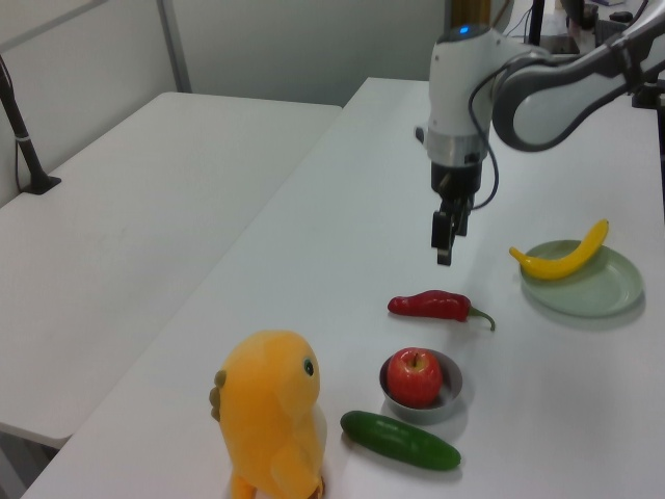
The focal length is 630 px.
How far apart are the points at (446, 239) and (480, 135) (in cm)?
15.9
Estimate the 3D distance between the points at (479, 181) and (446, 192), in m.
0.053
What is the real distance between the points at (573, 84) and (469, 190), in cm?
22.9
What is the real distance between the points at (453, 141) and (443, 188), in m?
0.082
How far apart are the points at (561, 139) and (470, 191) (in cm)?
17.5
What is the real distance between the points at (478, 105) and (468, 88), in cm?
3.1
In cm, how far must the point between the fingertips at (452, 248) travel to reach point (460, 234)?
4.4
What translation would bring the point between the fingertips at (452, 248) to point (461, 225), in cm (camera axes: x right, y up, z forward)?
1.9, 4.0, 2.0
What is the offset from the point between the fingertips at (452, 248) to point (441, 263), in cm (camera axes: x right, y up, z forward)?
-2.6, -2.3, -4.4
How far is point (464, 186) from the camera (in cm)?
92.5
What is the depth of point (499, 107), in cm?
78.2
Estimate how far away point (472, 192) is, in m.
0.936
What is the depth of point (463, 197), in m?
0.935
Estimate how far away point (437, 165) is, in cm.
93.4
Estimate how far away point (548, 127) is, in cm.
76.4
